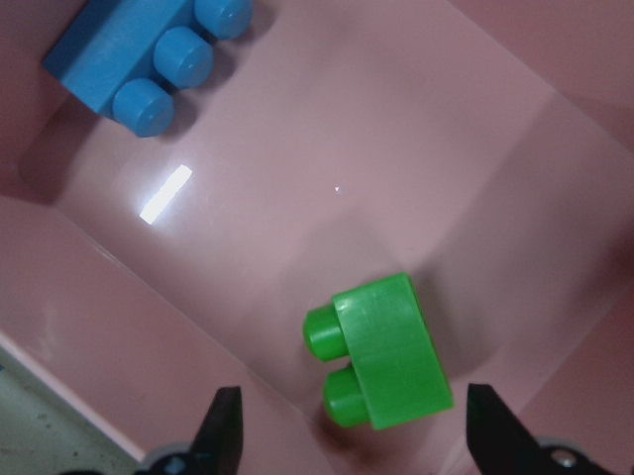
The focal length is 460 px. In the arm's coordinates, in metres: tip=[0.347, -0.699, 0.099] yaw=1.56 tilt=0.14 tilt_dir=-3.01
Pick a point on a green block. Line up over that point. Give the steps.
Green block: pixel (392, 385)
Where the gripper would land: (347, 364)
Error right in the picture: about 0.021 m
Error up in the picture: about -0.010 m
Picture right, in the arm's axes = (cos(yaw), sin(yaw)) = (cos(1.56), sin(1.56)) = (0.011, 1.000)
Picture up, in the arm's axes = (-sin(yaw), cos(yaw)) = (-1.000, 0.011)
Move = error right * picture right + error up * picture up = 0.021 * (0.011, 1.000) + (-0.010) * (-1.000, 0.011) = (0.010, 0.021) m
Target = tip + move = (0.347, -0.699) + (0.010, 0.021) = (0.357, -0.678) m
Length of the move = sqrt(0.010^2 + 0.021^2) = 0.023 m
Already lined up (within 0.02 m)? 0.023 >= 0.02, so no
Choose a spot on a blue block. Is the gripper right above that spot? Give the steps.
Blue block: pixel (120, 44)
Where the gripper would land: (347, 364)
Error right in the picture: about -0.107 m
Error up in the picture: about 0.157 m
Picture right, in the arm's axes = (cos(yaw), sin(yaw)) = (cos(1.56), sin(1.56)) = (0.011, 1.000)
Picture up, in the arm's axes = (-sin(yaw), cos(yaw)) = (-1.000, 0.011)
Move = error right * picture right + error up * picture up = -0.107 * (0.011, 1.000) + 0.157 * (-1.000, 0.011) = (-0.158, -0.105) m
Target = tip + move = (0.347, -0.699) + (-0.158, -0.105) = (0.189, -0.804) m
Length of the move = sqrt((-0.158)^2 + (-0.105)^2) = 0.190 m
Lined up (within 0.02 m)? 0.190 >= 0.02, so no
